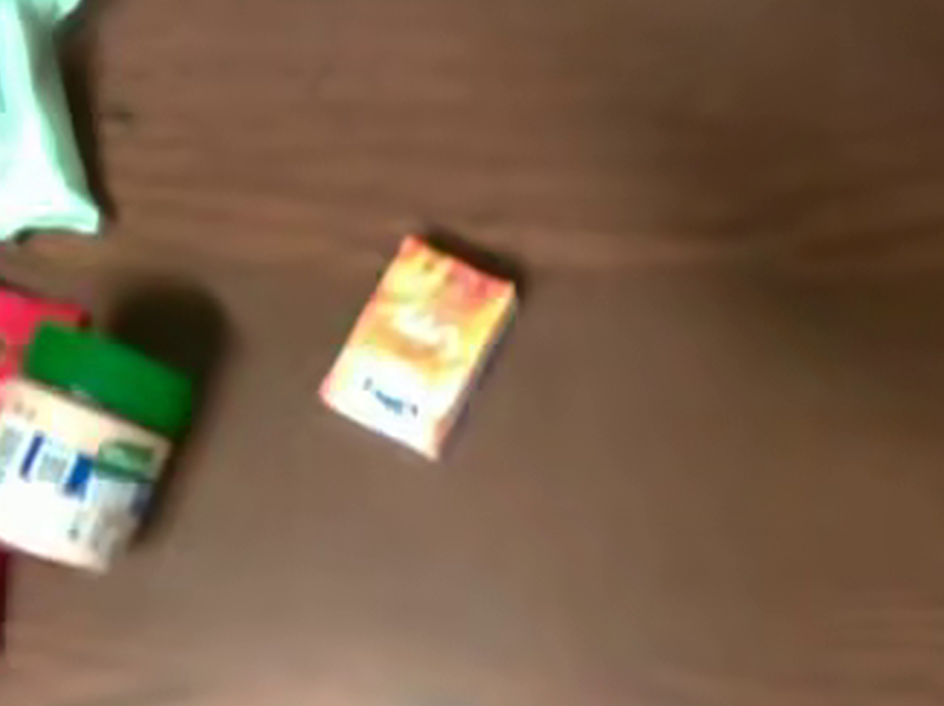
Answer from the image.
- the orange box width estimate (metres): 0.055
- camera depth of the jar (metres): 0.341
